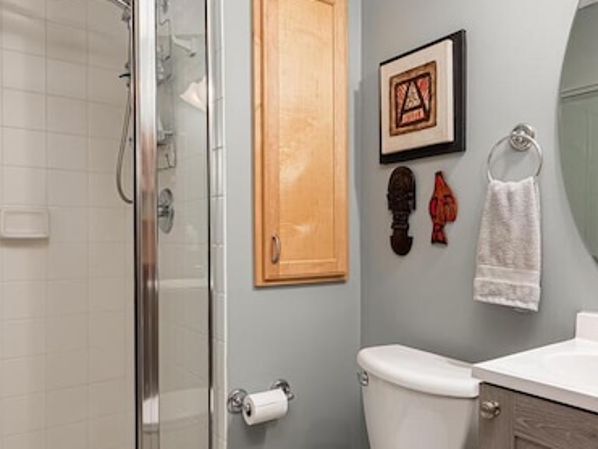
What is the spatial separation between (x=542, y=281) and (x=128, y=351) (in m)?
1.91

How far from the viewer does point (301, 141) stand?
1789mm

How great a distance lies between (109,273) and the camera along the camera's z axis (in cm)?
245

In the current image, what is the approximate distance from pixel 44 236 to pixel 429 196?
5.44ft

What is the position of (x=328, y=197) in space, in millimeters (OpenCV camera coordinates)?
(115, -97, 1853)

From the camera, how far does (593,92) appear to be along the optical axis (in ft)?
3.96

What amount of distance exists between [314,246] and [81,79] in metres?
1.39

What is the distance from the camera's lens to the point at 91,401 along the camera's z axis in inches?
94.3

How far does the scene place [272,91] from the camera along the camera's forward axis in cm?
173

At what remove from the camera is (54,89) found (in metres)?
2.34

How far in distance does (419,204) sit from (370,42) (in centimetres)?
67

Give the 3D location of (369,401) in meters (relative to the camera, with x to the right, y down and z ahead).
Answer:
(0.22, 0.54, 1.49)

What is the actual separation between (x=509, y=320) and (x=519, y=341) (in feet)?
0.21

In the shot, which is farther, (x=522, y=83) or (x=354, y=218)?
(x=354, y=218)

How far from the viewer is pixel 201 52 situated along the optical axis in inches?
68.7

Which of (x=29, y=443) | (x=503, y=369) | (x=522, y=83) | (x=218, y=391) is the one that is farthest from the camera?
(x=29, y=443)

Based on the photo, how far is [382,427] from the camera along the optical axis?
143 cm

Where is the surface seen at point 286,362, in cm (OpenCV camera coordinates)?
(-4, 49, 176)

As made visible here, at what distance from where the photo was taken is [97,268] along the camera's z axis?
2422mm

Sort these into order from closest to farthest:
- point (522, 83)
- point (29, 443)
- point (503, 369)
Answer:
1. point (503, 369)
2. point (522, 83)
3. point (29, 443)

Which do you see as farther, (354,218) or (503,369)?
(354,218)

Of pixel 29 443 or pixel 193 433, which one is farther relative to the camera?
pixel 29 443

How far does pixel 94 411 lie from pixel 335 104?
1.78 m
